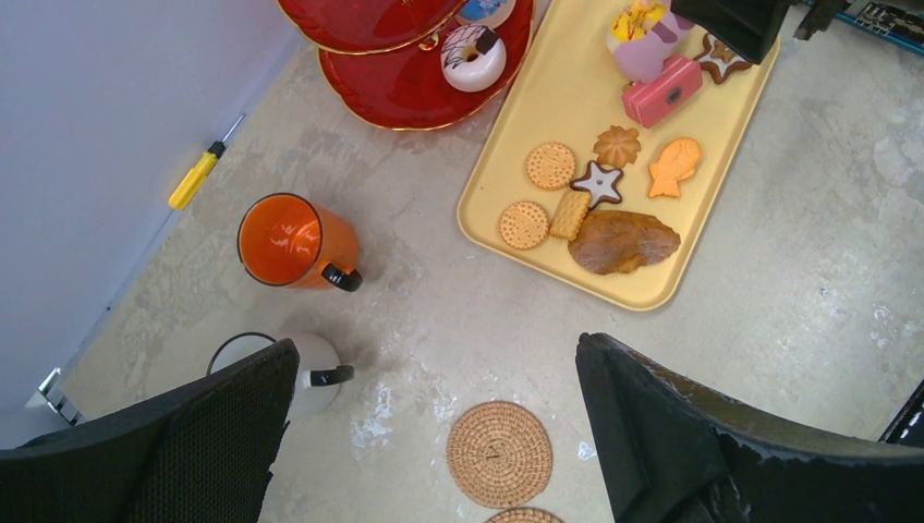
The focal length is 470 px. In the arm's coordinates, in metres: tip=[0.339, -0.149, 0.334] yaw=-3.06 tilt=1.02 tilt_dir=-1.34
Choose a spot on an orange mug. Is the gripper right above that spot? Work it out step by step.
Orange mug: at (296, 240)
Where the gripper would land: (535, 347)
Offset right in the picture ≈ -0.242 m
Offset up in the picture ≈ 0.108 m
Picture right, in the arm's axes = (cos(yaw), sin(yaw)) = (cos(-3.06), sin(-3.06)) = (-0.997, -0.082)
Picture up, in the arm's axes = (-sin(yaw), cos(yaw)) = (0.082, -0.997)
Move = offset right × picture right + offset up × picture up = -0.242 × (-0.997, -0.082) + 0.108 × (0.082, -0.997) = (0.250, -0.088) m
Target = tip + move = (0.339, -0.149) + (0.250, -0.088) = (0.589, -0.237) m
Length of the move = √(0.250² + (-0.088)²) = 0.265 m
Lined up (within 0.02 m)? 0.265 ≥ 0.02, so no
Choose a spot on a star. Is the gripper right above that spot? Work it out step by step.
Star: at (598, 182)
Where the gripper would land: (535, 347)
Offset right in the picture ≈ 0.065 m
Offset up in the picture ≈ 0.157 m
Picture right, in the arm's axes = (cos(yaw), sin(yaw)) = (cos(-3.06), sin(-3.06)) = (-0.997, -0.082)
Picture up, in the arm's axes = (-sin(yaw), cos(yaw)) = (0.082, -0.997)
Move = offset right × picture right + offset up × picture up = 0.065 × (-0.997, -0.082) + 0.157 × (0.082, -0.997) = (-0.052, -0.162) m
Target = tip + move = (0.339, -0.149) + (-0.052, -0.162) = (0.287, -0.311) m
Length of the move = √((-0.052)² + (-0.162)²) = 0.170 m
Lined up (within 0.02 m)? 0.170 ≥ 0.02, so no
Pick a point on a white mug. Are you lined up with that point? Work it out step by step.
White mug: at (321, 373)
Where the gripper would land: (535, 347)
Offset right in the picture ≈ -0.175 m
Offset up in the picture ≈ -0.024 m
Picture right, in the arm's axes = (cos(yaw), sin(yaw)) = (cos(-3.06), sin(-3.06)) = (-0.997, -0.082)
Picture up, in the arm's axes = (-sin(yaw), cos(yaw)) = (0.082, -0.997)
Move = offset right × picture right + offset up × picture up = -0.175 × (-0.997, -0.082) + (-0.024) × (0.082, -0.997) = (0.173, 0.038) m
Target = tip + move = (0.339, -0.149) + (0.173, 0.038) = (0.512, -0.111) m
Length of the move = √(0.173² + 0.038²) = 0.177 m
Lined up (within 0.02 m)? 0.177 ≥ 0.02, so no
